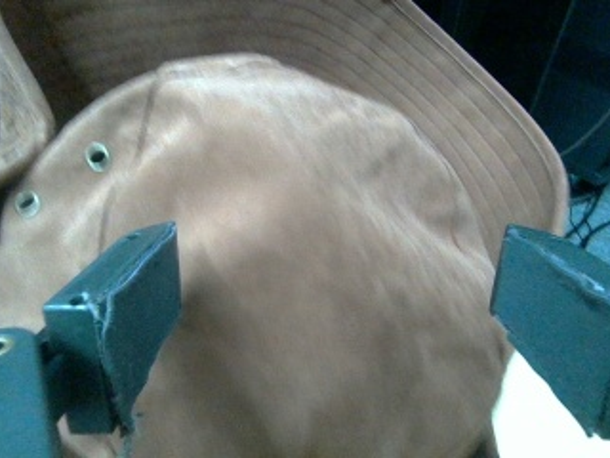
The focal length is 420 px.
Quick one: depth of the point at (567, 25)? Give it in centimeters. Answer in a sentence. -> From where the picture was taken, the point at (567, 25) is about 119.6 cm away.
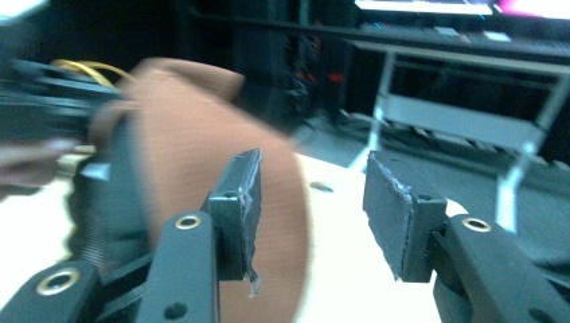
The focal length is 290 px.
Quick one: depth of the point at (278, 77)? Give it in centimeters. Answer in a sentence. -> From where the picture was taken, the point at (278, 77) is about 169.0 cm away.
